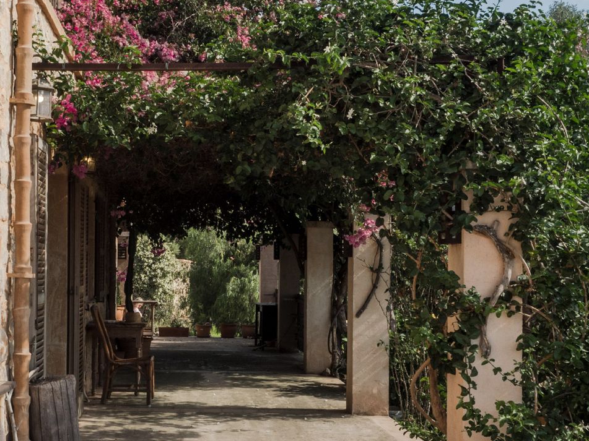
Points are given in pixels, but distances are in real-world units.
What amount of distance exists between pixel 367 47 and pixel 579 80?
1151 millimetres

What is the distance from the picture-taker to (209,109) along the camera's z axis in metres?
5.81

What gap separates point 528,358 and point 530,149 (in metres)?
1.12

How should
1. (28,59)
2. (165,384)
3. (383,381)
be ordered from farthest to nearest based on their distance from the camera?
(165,384), (383,381), (28,59)

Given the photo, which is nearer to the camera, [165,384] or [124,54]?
[124,54]

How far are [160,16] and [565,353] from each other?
6.44 meters

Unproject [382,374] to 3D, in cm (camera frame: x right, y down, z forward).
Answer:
(80, 142, 813)

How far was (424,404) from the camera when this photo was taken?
27.5ft

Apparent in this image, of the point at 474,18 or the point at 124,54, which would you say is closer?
the point at 474,18

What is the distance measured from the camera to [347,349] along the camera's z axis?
9.22 meters

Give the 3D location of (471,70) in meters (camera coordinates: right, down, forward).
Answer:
(0.96, -0.82, 4.98)

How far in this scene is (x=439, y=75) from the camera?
16.3 ft

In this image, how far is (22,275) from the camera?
181 inches

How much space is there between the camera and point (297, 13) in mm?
5096

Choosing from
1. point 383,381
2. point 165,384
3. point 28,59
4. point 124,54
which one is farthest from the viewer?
point 165,384

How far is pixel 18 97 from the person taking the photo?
4.61 meters

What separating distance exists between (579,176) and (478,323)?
936mm

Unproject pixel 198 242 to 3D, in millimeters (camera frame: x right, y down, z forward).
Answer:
(-2080, 470, 18850)

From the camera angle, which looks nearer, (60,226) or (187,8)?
(60,226)

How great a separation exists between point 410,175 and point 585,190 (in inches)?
35.8

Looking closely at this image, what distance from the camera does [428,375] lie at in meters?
5.72

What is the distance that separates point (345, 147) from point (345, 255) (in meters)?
5.48

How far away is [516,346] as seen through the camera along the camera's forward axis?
4.86 metres
